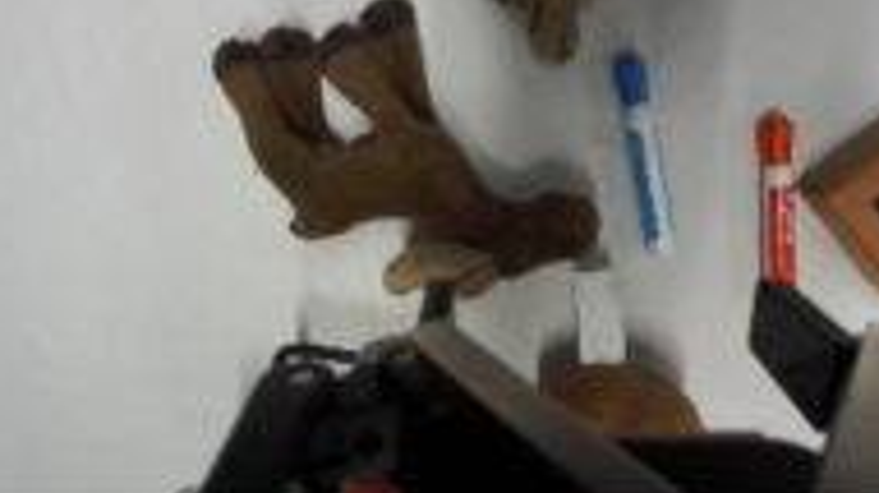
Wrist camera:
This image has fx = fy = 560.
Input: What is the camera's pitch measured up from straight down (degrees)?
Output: 19
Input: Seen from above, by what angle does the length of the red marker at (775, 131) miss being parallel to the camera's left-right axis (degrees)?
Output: 83
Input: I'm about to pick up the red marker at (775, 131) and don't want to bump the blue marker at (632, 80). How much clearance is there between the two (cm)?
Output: 5.0
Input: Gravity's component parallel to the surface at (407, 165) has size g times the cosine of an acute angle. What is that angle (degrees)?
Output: 83
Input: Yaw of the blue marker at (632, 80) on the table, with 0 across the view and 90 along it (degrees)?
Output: 75
